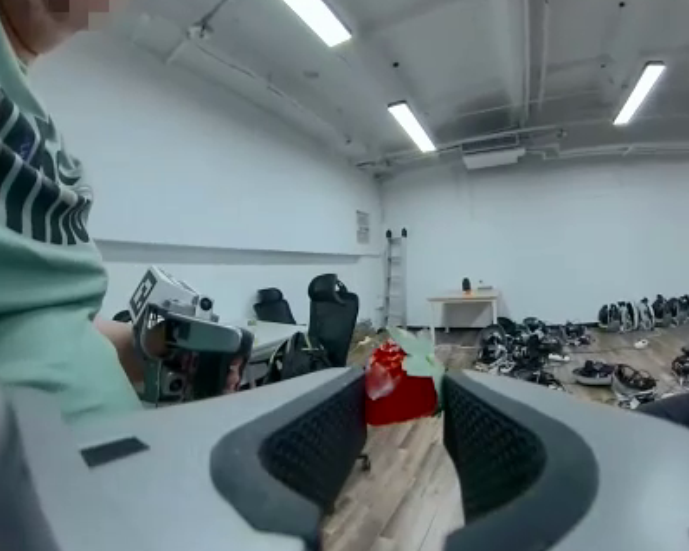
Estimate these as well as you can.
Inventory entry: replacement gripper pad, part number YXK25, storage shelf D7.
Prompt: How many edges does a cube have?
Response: A cube has twelve edges.

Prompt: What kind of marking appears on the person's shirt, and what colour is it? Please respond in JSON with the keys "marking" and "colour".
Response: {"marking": "large printed lettering", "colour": "dark"}

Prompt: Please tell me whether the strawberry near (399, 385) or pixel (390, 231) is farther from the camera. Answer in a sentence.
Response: Pixel (390, 231) is deeper.

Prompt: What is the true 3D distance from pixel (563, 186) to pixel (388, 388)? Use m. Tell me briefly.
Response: roughly 4.77 m

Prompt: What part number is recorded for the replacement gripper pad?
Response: YXK25

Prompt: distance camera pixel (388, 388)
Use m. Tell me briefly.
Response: Roughly 0.10 m from the viewpoint.

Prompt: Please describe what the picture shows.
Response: A gripper with dark jaws holds a red object with a pale green leafy top in a large white-walled room, while a person in a light green shirt stands at the left and equipment lies on the floor in the background.

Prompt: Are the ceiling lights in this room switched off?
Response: No, they are on.

